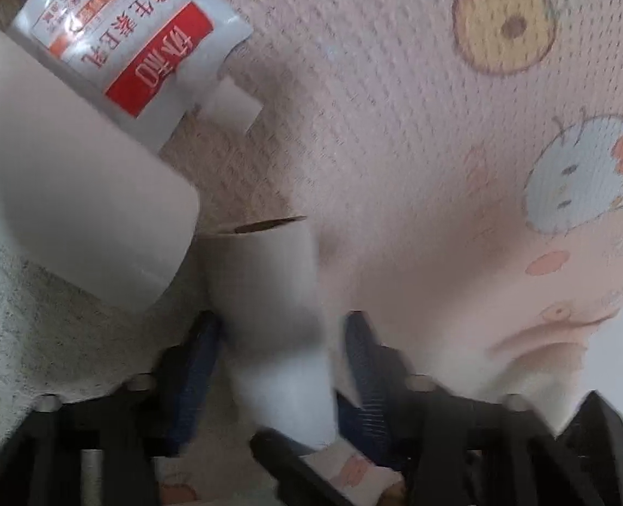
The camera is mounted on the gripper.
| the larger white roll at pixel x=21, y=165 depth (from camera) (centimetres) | 4.9 |
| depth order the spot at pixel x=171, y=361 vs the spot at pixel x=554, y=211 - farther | spot at pixel x=554, y=211 |
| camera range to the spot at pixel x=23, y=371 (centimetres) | 7.2 |
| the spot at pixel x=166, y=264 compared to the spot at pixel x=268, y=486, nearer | spot at pixel x=166, y=264 |
